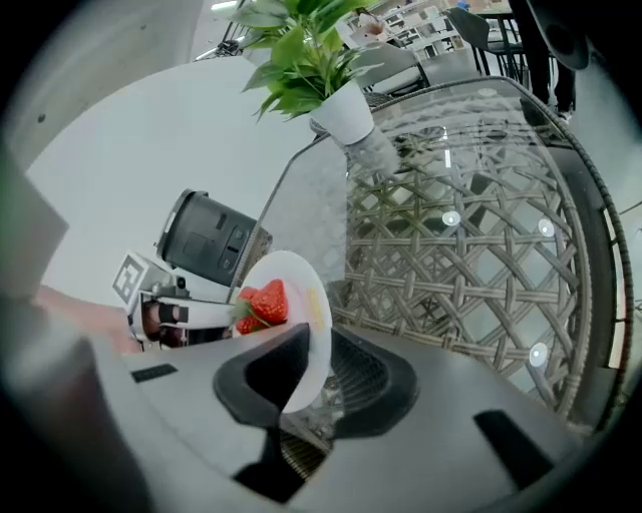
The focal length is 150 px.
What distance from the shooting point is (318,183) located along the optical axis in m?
0.299

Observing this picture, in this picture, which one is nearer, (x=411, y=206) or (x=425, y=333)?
(x=425, y=333)

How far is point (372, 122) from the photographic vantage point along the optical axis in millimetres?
225

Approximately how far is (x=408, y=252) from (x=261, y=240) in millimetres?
347

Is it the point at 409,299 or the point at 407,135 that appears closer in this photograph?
the point at 409,299

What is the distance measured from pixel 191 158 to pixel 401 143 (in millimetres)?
1750

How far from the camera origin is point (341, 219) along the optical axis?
0.702ft

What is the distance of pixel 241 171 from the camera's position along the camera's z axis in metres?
1.380

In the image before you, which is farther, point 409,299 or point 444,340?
point 409,299

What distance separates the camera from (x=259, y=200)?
1.562m

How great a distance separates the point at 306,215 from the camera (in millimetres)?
283

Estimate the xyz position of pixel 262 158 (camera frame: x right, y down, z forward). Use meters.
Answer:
(-0.665, -1.090, 1.510)

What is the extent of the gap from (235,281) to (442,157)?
49.4 centimetres

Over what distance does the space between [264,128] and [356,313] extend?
2169mm

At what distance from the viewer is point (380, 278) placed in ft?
0.476

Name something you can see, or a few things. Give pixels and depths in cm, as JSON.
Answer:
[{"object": "white pot", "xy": [345, 114], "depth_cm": 19.9}]

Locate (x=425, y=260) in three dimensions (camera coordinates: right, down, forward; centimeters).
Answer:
(9.5, 0.6, 12.1)

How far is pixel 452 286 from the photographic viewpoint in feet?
0.321
